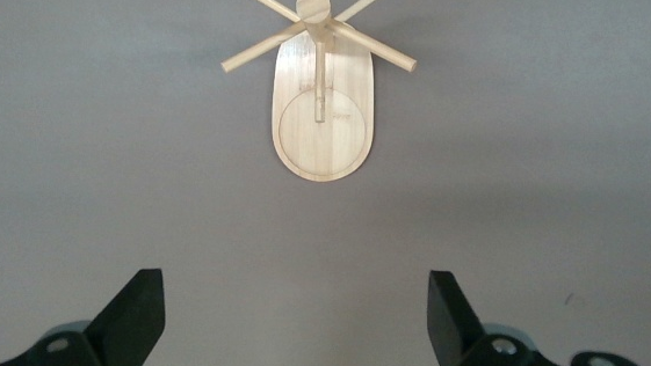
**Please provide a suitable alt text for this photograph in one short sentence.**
A light wooden stand with several pegs rests on a plain grey surface in front of a robotic gripper.

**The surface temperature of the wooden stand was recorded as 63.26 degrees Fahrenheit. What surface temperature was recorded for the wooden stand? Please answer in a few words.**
63.26 degrees Fahrenheit

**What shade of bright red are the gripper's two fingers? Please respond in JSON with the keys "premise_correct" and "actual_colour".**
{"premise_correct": false, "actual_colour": "black"}

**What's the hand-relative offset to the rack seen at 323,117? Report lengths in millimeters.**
Right 8 mm, up 37 mm, forward 447 mm

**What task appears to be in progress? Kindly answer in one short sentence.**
The open gripper appears to be positioned near a wooden pegged stand, although the exact task is not evident.

